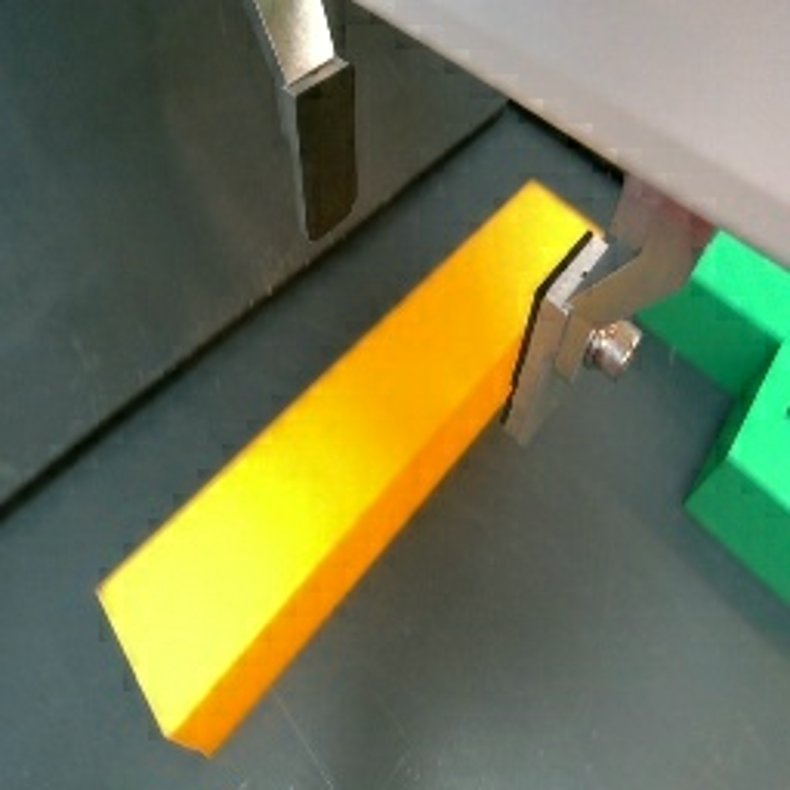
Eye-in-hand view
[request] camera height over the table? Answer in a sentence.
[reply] The camera is 16.6 cm above the table.
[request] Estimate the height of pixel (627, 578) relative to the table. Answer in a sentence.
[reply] Measured up from the table, pixel (627, 578) is at 0.0 cm.
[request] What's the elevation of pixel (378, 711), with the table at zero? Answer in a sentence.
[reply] Pixel (378, 711) is 0.0 cm above the table.
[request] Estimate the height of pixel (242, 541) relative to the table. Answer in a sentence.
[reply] Measured up from the table, pixel (242, 541) is at 3.6 cm.
